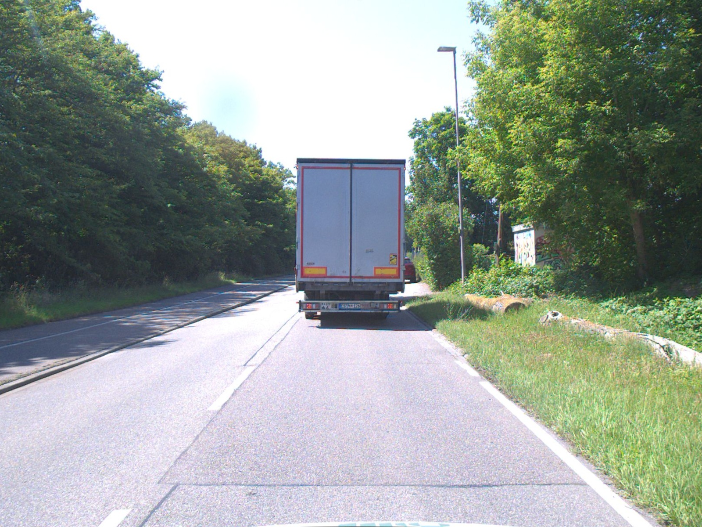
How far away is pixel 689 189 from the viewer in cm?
1624

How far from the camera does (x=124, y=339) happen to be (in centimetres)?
1616

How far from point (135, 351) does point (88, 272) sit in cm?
1850

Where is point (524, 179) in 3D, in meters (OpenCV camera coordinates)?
(4.26, -1.95, 17.30)

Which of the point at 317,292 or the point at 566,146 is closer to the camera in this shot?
the point at 566,146

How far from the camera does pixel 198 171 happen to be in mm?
45103

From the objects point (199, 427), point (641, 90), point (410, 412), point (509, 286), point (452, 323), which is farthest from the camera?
point (509, 286)

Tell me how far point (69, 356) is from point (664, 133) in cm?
1303

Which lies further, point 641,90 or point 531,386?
point 641,90

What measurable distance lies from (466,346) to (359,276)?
15.5 feet

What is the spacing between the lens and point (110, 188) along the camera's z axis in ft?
112

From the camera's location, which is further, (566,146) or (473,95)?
(473,95)

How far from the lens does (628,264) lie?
1886 cm

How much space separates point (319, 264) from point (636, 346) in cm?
802

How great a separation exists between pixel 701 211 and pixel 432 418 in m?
13.4

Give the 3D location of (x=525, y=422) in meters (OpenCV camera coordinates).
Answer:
(1.63, 1.42, 6.62)

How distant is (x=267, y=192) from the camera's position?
6841cm

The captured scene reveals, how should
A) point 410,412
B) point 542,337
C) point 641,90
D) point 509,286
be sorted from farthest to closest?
point 509,286 > point 641,90 > point 542,337 > point 410,412

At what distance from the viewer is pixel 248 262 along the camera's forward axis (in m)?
72.4

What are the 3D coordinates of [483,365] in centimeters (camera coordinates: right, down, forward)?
(186, 135, 991)

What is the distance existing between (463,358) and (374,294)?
662 centimetres

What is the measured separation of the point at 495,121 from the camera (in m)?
18.8

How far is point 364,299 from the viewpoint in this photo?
1765 cm
